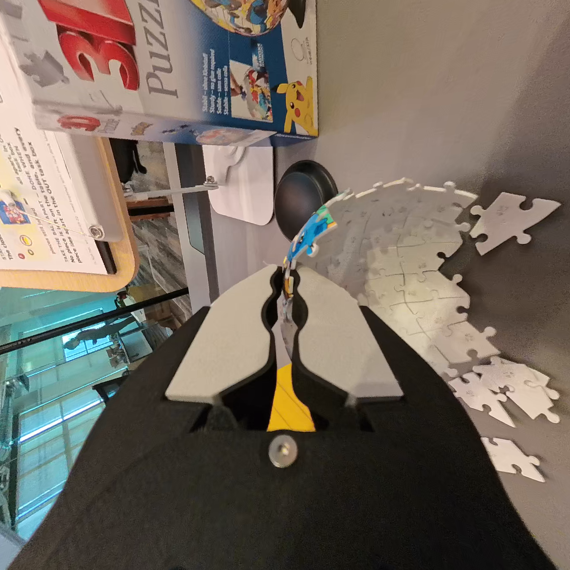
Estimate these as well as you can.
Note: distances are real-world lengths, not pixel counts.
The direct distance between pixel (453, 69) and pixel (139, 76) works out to 7 in.
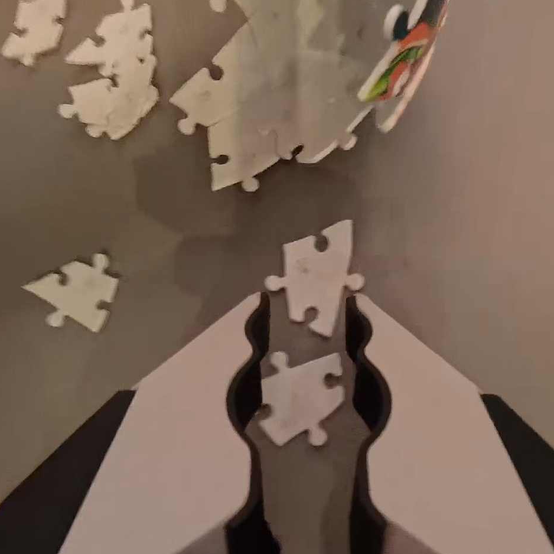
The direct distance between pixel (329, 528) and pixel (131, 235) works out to 5 in.
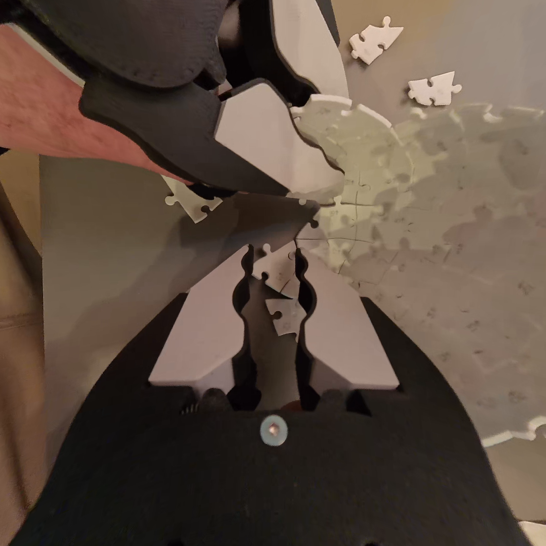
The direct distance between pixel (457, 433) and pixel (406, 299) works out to 4 in.
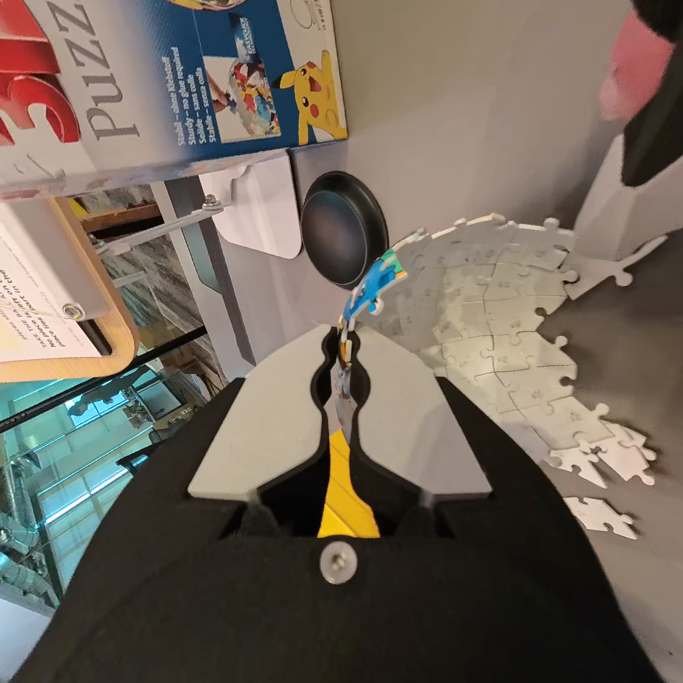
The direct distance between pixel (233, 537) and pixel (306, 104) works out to 8 in.
